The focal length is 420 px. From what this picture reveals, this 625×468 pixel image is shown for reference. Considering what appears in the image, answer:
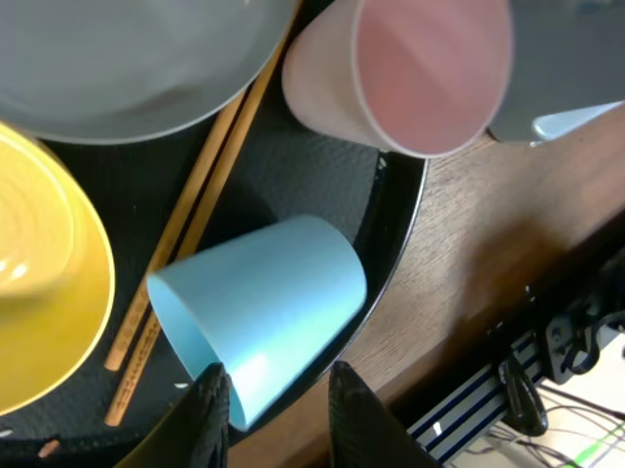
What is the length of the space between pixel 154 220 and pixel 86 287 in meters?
0.049

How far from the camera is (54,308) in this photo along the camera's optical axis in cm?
17.8

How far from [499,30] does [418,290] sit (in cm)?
17.8

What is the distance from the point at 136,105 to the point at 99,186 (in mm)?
42

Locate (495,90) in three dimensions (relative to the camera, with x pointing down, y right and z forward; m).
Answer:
(-0.058, 0.073, 0.175)

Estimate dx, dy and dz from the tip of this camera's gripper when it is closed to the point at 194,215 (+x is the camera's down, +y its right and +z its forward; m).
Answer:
(-0.044, -0.053, 0.119)

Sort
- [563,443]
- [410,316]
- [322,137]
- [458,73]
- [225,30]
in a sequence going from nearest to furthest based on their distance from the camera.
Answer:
1. [458,73]
2. [225,30]
3. [322,137]
4. [410,316]
5. [563,443]

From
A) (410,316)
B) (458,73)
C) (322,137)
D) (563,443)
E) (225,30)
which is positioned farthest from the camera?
(563,443)

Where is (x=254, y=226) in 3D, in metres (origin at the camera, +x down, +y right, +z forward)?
(-0.004, -0.032, 0.233)

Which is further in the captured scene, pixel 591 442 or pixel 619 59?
pixel 591 442

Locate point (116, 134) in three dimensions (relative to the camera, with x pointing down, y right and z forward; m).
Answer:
(-0.045, -0.088, 0.183)

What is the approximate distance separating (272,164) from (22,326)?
0.143 m

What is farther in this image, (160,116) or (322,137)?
(322,137)

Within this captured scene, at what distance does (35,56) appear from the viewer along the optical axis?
16.9 centimetres

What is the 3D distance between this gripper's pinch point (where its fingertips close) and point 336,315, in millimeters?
97

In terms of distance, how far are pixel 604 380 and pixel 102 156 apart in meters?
0.503

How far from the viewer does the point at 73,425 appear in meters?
0.206

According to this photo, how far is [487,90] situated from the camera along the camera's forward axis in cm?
17.6

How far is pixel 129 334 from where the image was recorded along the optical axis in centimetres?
21.0

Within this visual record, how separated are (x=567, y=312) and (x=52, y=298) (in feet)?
1.205

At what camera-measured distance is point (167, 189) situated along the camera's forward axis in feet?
0.678

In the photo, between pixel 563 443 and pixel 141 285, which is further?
pixel 563 443

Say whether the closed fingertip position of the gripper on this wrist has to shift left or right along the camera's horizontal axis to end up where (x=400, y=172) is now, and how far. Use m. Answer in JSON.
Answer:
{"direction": "right", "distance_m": 0.062}

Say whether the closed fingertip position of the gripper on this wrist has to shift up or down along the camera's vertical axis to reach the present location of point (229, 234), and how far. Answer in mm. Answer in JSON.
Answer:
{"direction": "up", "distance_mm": 34}

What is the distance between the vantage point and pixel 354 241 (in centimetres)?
26.5

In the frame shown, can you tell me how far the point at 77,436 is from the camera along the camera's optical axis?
208mm

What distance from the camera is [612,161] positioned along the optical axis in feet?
1.256
